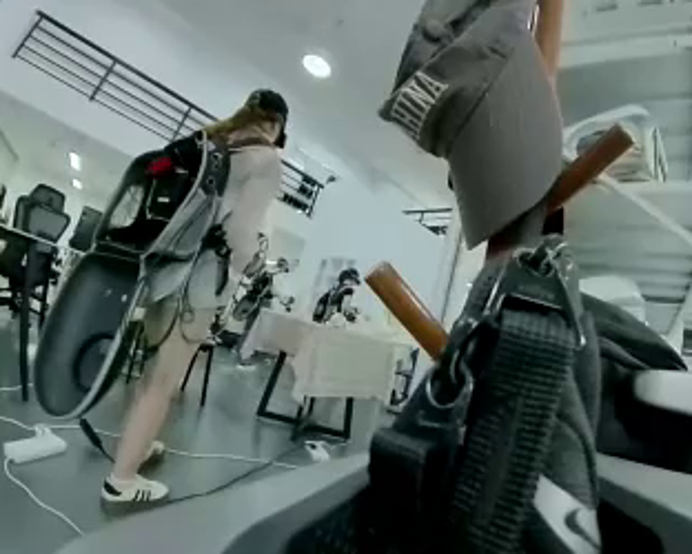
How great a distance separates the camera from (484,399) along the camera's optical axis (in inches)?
2.78

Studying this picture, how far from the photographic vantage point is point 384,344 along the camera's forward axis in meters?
2.294

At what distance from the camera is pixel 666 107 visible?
0.599 m

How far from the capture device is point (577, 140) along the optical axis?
57.9 centimetres

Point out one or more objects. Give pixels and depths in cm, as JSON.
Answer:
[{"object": "grey cap", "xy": [475, 94], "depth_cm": 19.1}]

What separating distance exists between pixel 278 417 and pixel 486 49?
244.2 centimetres

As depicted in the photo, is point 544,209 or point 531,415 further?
point 544,209

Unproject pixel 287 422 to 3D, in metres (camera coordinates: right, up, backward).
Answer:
(-0.437, -0.981, -2.268)

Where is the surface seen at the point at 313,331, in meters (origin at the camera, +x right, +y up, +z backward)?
(-0.180, -0.294, -1.871)

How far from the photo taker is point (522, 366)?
6.9 cm

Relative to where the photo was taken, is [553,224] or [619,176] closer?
[553,224]

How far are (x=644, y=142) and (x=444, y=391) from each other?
2.429 feet

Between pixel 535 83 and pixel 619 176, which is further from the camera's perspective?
pixel 619 176

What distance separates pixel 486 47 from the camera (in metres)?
0.191

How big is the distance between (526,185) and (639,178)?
0.554m

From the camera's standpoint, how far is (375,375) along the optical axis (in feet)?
7.270

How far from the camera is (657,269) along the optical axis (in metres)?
0.744

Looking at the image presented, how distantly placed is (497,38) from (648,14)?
1853mm
